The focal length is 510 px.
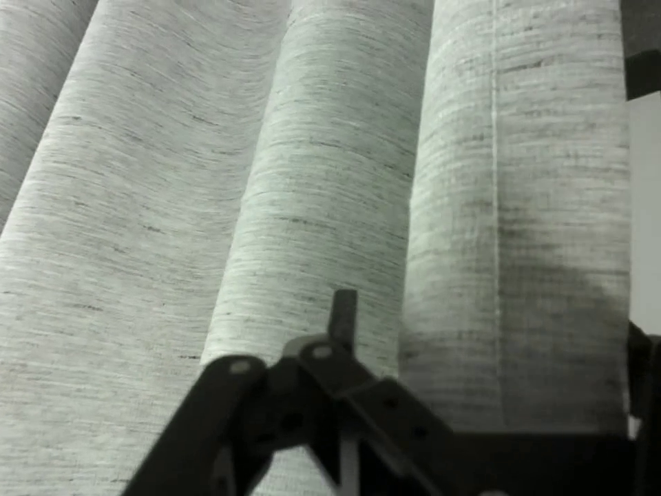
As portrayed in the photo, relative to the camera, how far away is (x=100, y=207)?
0.315m

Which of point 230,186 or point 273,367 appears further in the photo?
point 230,186

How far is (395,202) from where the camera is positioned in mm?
266

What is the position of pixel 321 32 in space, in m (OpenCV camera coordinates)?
(-0.005, -0.129, 0.303)

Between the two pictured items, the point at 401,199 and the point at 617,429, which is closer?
the point at 617,429

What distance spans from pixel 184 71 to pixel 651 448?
0.363 m

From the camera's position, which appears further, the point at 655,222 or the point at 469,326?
the point at 655,222

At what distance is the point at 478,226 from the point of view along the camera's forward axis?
14.3 centimetres

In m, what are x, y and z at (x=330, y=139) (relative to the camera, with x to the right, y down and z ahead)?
(0.000, -0.058, 0.272)

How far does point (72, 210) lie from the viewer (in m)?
0.310

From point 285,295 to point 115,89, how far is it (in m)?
0.201

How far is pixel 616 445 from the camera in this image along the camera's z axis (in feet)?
0.290

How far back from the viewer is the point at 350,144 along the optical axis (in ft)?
0.891

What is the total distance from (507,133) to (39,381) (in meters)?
0.268

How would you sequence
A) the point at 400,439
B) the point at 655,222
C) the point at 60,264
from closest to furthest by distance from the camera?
the point at 400,439
the point at 60,264
the point at 655,222

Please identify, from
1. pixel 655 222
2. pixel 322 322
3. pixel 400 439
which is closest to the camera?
pixel 400 439

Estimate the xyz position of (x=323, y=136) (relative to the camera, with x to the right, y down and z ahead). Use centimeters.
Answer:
(-0.3, -6.0, 27.3)

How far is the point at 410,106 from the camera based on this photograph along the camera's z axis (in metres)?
0.292

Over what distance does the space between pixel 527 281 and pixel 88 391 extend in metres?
0.250

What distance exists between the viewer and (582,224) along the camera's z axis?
134 mm

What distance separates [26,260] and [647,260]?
1.184 m

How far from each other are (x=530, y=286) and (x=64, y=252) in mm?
266

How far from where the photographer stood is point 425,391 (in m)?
0.138
